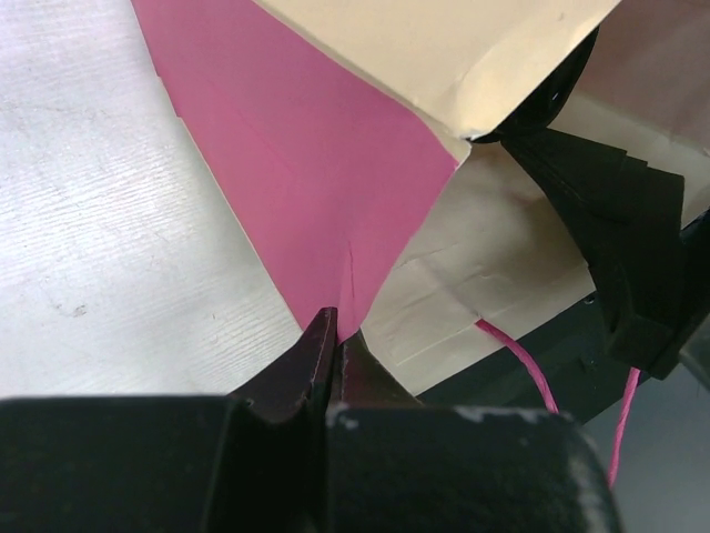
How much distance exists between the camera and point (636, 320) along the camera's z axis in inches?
5.01

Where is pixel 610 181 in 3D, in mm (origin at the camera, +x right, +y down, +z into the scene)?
(101, -35, 170)

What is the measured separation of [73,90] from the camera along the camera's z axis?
27.4cm

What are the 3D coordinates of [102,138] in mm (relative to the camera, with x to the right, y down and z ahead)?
(-162, -87, 281)

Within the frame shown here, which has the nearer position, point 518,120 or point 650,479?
point 518,120

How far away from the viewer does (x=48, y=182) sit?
27.1 cm

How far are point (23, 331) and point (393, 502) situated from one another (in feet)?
1.044

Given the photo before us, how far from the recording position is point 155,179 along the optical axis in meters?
0.293

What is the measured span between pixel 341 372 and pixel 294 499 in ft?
0.104

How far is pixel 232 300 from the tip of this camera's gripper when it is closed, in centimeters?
18.4

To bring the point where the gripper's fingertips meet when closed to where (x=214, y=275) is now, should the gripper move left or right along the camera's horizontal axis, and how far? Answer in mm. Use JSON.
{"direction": "left", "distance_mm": 93}

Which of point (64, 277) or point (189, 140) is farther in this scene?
point (189, 140)

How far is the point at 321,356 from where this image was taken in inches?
3.93

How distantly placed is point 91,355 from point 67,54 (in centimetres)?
19.2

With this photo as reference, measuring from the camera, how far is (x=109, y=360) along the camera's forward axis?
28.7 cm

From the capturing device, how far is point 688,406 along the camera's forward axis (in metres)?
0.505

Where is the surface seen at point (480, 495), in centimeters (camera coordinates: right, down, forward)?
(0.9, 1.5, 2.9)

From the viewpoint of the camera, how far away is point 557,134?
194 millimetres

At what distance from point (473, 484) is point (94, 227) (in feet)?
1.017

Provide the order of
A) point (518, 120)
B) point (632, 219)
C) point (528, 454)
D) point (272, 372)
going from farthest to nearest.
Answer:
point (518, 120) → point (632, 219) → point (272, 372) → point (528, 454)

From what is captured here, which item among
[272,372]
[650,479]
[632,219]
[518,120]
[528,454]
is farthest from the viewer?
[650,479]

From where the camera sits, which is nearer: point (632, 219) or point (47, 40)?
point (632, 219)

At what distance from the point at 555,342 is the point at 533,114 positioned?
0.289 m

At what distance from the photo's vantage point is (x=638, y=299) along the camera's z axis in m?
0.131

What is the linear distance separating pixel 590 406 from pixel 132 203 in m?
0.462

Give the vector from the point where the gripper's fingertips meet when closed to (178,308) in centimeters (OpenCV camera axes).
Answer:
(-11.6, 0.8, 15.2)

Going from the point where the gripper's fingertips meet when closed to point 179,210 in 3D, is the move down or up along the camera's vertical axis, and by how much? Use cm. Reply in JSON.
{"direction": "up", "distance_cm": 5.9}
